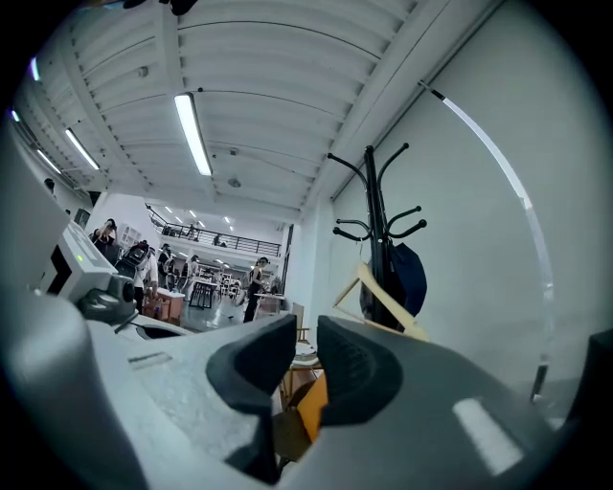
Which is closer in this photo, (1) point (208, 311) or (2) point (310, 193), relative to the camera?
(2) point (310, 193)

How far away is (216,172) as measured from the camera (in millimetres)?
2147

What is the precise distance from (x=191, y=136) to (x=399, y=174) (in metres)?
2.118

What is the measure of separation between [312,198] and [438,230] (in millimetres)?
2091

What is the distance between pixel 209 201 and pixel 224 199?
0.349 m

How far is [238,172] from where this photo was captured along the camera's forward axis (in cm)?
216.6

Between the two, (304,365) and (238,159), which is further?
(238,159)

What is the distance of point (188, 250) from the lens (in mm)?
3389

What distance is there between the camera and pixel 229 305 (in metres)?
3.389

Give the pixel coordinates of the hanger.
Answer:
[388,300]

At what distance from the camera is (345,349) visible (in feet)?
0.230

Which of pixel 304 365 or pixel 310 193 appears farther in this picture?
pixel 310 193

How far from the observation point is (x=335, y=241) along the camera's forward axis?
6.063 ft

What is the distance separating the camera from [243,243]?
369.7cm

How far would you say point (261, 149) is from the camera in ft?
5.741

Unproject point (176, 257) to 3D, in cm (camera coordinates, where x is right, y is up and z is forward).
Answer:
(-391.1, -40.1, 343.4)

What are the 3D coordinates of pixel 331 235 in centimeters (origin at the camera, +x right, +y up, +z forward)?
(33.7, 12.1, 200.3)

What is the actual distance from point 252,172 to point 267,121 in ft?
3.182
